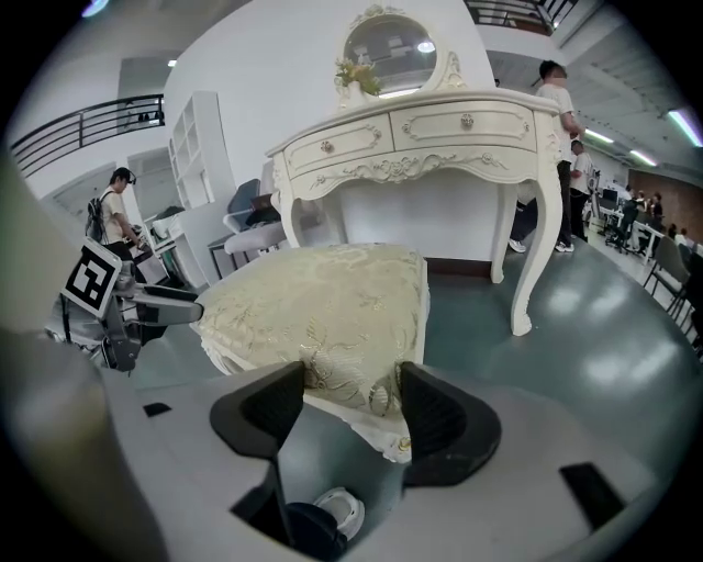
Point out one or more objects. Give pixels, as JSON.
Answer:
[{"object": "stool", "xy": [320, 307]}]

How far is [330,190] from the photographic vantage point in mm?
514

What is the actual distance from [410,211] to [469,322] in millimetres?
625

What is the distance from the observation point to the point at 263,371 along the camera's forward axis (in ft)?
0.244

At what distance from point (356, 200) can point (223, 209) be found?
1.201 m

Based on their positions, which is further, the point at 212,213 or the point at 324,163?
the point at 212,213

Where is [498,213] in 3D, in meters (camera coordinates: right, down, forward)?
(0.728, -0.348, 0.626)

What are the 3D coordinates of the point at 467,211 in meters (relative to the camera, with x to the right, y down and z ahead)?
(0.589, -0.367, 0.701)

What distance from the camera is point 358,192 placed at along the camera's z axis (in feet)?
2.916

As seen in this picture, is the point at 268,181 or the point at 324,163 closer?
the point at 324,163

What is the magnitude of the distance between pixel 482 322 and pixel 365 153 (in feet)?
2.554

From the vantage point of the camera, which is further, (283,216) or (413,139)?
(283,216)

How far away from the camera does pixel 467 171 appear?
33.5 centimetres

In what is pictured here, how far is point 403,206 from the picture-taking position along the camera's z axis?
2.735 ft

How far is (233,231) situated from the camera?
94.8 cm

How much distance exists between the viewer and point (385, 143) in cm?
38.8

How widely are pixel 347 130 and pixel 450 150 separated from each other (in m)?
0.300

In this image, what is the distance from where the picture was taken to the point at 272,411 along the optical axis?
0.062 metres
